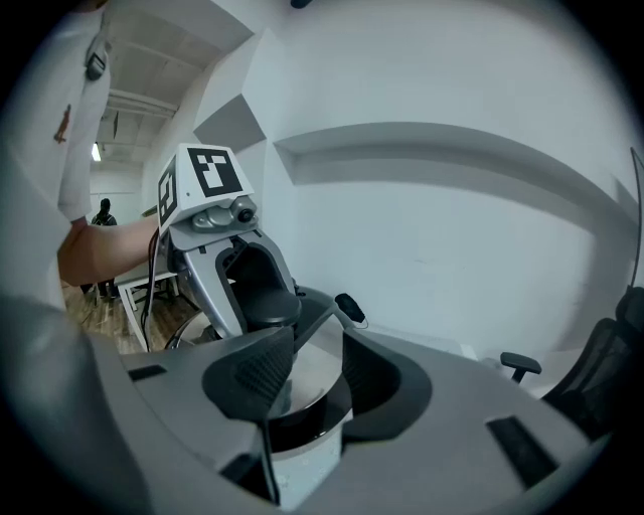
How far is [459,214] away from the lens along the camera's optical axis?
42.6 centimetres

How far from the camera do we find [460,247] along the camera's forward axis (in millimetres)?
442

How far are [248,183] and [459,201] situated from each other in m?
0.645

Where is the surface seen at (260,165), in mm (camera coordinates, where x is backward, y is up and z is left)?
(-524, 344, 237)

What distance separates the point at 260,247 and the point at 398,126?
0.522m

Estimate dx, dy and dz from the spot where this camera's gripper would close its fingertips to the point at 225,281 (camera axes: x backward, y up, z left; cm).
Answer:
(-1.6, 2.8, 7.8)

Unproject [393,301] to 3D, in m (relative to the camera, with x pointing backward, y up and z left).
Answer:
(-0.575, -0.197, -0.300)

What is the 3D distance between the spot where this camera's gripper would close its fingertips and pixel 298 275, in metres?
0.655

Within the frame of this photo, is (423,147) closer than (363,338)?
No

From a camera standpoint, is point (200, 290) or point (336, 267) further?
point (336, 267)

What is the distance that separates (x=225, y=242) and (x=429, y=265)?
621 millimetres

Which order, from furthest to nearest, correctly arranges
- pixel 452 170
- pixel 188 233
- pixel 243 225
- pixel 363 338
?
pixel 452 170 → pixel 243 225 → pixel 188 233 → pixel 363 338

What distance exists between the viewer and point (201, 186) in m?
0.103

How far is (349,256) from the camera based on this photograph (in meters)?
0.626

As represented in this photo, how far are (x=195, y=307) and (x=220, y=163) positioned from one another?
2.238 m

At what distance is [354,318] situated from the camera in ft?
1.967

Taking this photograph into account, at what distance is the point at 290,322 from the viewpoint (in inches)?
4.91

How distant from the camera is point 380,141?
0.470m

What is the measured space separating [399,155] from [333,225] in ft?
1.264

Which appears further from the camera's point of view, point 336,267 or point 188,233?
point 336,267

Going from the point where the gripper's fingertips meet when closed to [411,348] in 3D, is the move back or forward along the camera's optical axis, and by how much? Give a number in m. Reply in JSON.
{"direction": "back", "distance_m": 0.038}

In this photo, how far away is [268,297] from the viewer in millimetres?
153

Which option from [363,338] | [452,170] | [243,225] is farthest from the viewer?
[452,170]

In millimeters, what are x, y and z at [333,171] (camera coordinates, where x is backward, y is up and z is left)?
(-595, 345, -54)

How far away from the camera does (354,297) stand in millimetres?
642

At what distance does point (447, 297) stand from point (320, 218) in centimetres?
61.6

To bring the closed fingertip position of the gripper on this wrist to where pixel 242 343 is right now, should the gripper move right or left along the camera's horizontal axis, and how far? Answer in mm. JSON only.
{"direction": "left", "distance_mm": 36}
